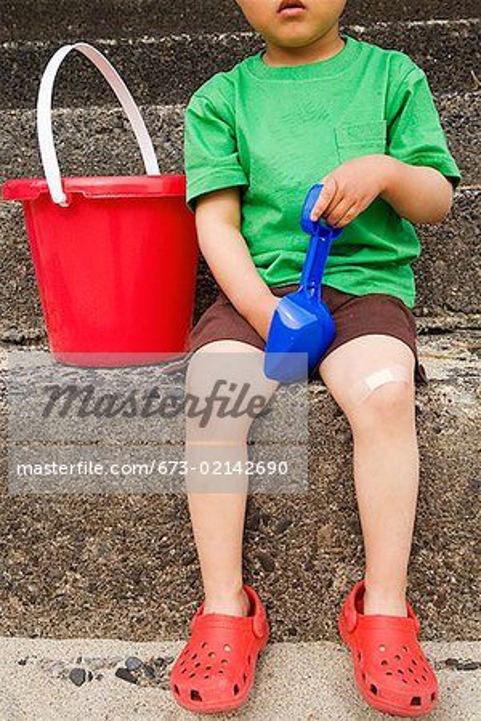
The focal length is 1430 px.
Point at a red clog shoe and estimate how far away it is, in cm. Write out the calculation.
Location: (388, 659)
Edges: (350, 593), (420, 715)
Size in pixels = √((420 − 350)² + (715 − 593)²) = 141 px
Real size ≈ 12.6 cm
Depth = focal length × real size / size in pixels = 1430 × 12.6 / 141 = 127.8 cm
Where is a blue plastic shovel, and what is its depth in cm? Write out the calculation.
Location: (303, 308)
Edges: (289, 382), (321, 183)
Size in pixels = √((321 − 289)² + (382 − 183)²) = 202 px
Real size ≈ 19.3 cm
Depth = focal length × real size / size in pixels = 1430 × 19.3 / 202 = 136.6 cm
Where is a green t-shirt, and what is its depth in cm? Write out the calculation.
Location: (310, 146)
Edges: (204, 85), (419, 242)
Size in pixels = √((419 − 204)² + (242 − 85)²) = 266 px
Real size ≈ 28.0 cm
Depth = focal length × real size / size in pixels = 1430 × 28.0 / 266 = 150.5 cm
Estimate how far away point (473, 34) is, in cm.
193.8
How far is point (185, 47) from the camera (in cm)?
197.3
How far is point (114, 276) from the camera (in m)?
1.548
